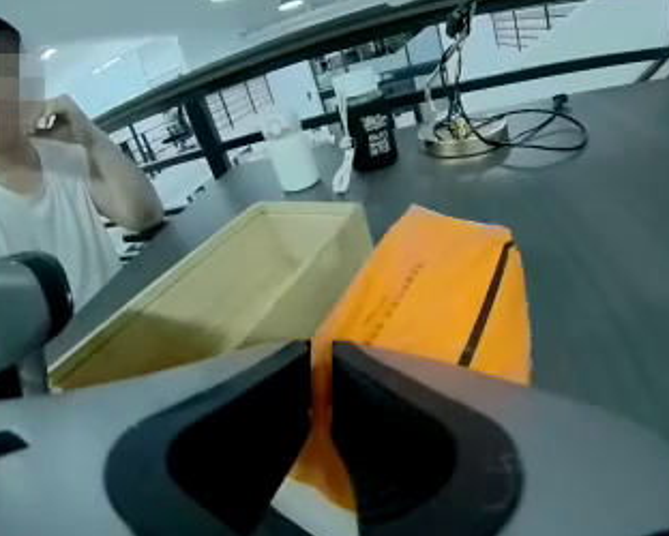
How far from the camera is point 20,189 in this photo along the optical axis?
1.461ft

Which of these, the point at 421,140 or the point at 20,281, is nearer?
the point at 20,281

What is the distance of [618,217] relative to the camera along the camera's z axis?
0.259 meters

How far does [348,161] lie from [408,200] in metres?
0.131

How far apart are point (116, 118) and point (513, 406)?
116.3 centimetres

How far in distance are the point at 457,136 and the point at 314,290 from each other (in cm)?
40.0

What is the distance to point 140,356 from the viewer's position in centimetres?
22.1

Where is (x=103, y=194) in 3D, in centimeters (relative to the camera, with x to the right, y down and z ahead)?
(-48.3, -13.6, 57.8)

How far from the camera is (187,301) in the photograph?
25.1cm

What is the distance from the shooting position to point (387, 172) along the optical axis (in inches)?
19.03

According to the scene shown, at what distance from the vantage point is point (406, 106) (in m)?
0.716

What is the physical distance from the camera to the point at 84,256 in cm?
56.8

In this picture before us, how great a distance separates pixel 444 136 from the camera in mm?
484

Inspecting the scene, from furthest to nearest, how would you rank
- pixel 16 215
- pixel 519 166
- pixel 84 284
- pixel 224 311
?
pixel 84 284
pixel 16 215
pixel 519 166
pixel 224 311

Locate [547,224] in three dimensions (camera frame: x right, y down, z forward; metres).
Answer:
(0.208, -0.035, 0.287)

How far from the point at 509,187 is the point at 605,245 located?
141 millimetres

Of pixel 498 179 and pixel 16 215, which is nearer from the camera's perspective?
pixel 498 179

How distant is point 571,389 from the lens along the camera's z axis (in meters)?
0.173

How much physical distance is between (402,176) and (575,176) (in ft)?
0.757

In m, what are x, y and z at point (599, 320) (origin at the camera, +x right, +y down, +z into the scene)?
(0.182, 0.044, 0.197)

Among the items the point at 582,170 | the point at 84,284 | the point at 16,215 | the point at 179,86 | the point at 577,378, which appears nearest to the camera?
the point at 577,378

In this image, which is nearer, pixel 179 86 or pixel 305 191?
pixel 305 191

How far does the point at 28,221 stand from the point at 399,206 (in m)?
0.652
